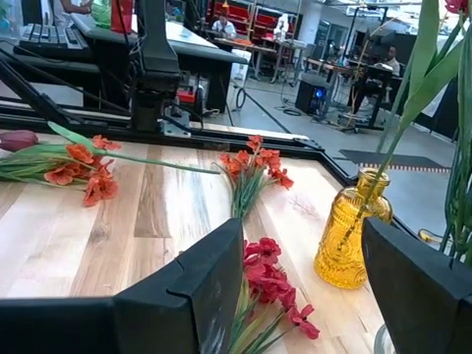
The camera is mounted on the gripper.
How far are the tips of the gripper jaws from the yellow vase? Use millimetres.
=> 257 mm
